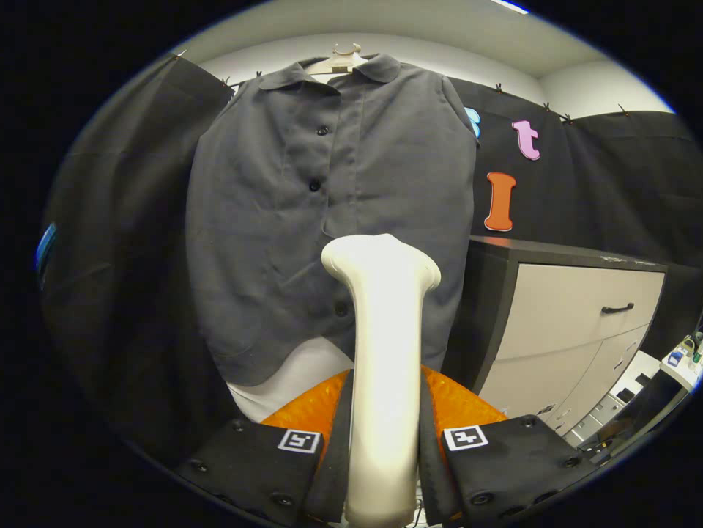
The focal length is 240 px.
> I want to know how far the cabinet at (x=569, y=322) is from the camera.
That's 24.8 cm.
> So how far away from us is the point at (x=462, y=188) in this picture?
It's 28.3 cm away.
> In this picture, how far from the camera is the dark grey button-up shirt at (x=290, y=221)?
About 30.7 cm.
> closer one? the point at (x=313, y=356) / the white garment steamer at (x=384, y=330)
Going with the white garment steamer at (x=384, y=330).
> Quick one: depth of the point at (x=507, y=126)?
Around 89.2 cm.
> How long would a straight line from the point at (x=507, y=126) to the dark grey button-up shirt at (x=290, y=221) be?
Around 134.1 cm.
